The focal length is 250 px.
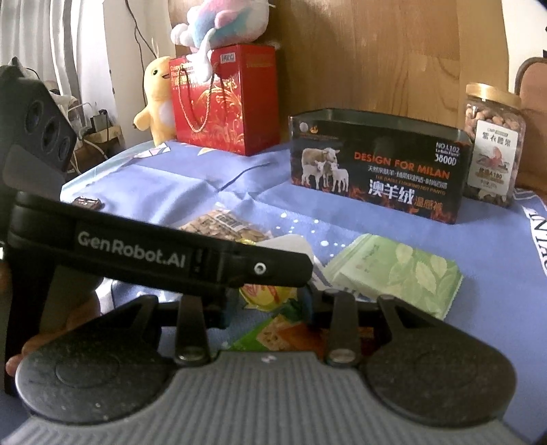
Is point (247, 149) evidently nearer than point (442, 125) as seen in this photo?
No

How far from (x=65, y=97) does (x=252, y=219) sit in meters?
0.90

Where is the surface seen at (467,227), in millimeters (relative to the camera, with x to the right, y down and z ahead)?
(206, 9, 201)

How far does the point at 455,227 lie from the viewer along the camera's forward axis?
0.673 feet

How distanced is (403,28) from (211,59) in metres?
0.33

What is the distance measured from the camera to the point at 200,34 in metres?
0.33

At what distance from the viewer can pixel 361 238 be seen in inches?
7.26

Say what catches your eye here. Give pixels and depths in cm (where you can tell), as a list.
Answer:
- green-orange cracker pack (274, 337)
- red gift bag (222, 99): 40.2 cm

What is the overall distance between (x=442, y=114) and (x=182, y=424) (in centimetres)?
45.7

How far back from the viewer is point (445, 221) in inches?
8.34

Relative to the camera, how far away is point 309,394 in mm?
43

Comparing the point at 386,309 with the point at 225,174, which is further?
the point at 225,174

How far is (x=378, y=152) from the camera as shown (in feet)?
0.75

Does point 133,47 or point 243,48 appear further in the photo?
point 133,47

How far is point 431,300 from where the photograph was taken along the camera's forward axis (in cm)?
11.9

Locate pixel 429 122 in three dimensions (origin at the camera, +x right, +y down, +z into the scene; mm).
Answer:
(221, -130, 276)

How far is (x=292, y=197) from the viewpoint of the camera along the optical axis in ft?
0.91

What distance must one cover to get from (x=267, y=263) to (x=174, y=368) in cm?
5.9
